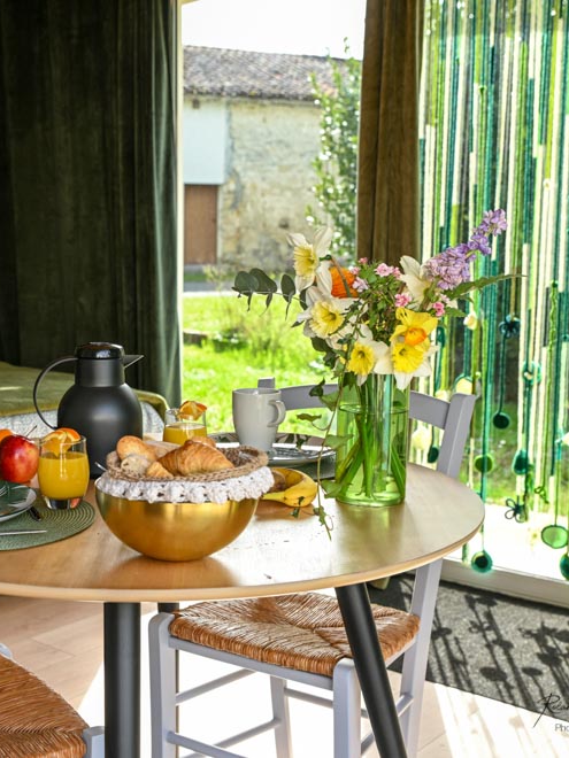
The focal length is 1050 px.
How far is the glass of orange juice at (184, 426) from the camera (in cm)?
190.8
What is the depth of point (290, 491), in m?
1.651
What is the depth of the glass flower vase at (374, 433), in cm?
168.8
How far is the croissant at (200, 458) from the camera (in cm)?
139.1
